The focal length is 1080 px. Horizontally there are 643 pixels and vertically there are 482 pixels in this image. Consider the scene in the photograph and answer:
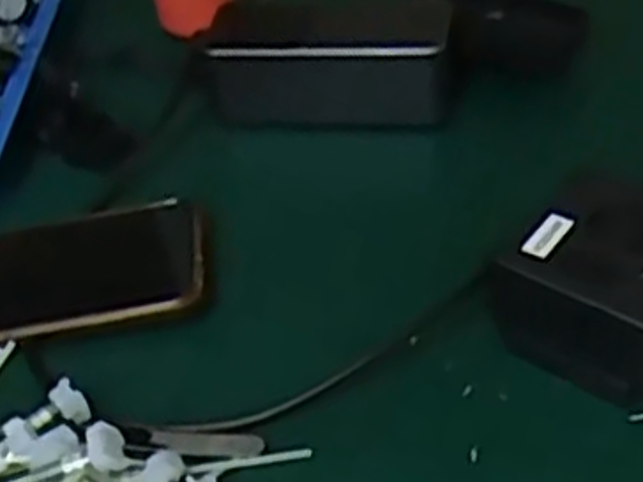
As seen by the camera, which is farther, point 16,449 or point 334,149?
point 334,149

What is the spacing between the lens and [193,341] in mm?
494

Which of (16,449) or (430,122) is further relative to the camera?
(430,122)

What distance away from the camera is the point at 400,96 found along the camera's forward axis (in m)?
0.580

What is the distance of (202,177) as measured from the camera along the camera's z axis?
591mm

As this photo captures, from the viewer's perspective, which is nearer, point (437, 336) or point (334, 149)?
point (437, 336)

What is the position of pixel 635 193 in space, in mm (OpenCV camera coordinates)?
(127, -19, 438)

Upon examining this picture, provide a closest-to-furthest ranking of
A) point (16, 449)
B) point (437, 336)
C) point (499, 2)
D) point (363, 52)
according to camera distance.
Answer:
point (16, 449)
point (437, 336)
point (363, 52)
point (499, 2)

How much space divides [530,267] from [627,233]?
0.041m

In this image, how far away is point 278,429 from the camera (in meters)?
0.433

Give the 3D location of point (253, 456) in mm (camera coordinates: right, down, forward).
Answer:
(-27, 85, 422)

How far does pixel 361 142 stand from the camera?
23.23 inches

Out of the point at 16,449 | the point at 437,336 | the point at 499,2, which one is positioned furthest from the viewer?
the point at 499,2

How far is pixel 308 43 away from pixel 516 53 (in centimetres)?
13.3

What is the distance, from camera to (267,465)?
419 millimetres

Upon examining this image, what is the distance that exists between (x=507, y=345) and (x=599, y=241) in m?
0.057

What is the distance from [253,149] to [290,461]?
0.734 ft

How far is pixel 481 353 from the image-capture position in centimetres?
44.5

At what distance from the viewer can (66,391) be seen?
0.435 metres

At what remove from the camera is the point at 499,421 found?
0.427 metres

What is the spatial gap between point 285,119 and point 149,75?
0.098 meters

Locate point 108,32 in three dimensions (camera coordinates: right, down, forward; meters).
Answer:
(-0.136, -0.133, 0.703)

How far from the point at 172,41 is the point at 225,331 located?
24.6cm
